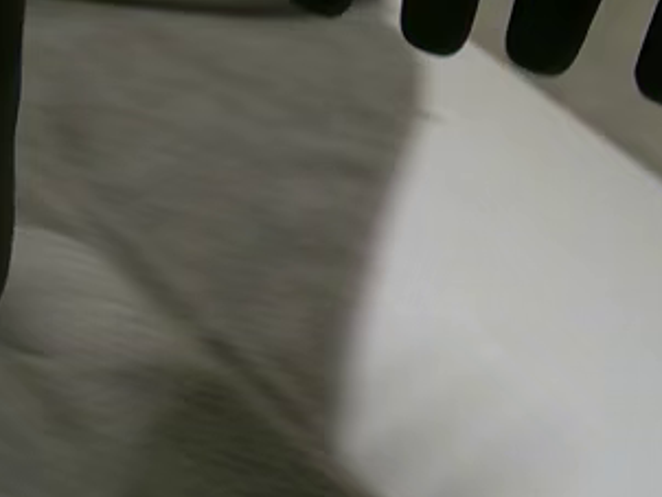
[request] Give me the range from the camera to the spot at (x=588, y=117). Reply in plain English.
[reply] 69.1cm, roughly.
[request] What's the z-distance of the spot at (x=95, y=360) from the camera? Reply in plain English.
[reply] 27.4cm from the camera.
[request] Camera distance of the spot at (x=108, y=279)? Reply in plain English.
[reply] 30.2cm, roughly.
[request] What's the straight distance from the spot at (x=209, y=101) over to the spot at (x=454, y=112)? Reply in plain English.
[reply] ~17.6cm
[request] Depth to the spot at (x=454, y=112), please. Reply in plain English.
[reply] 53.2cm or so.
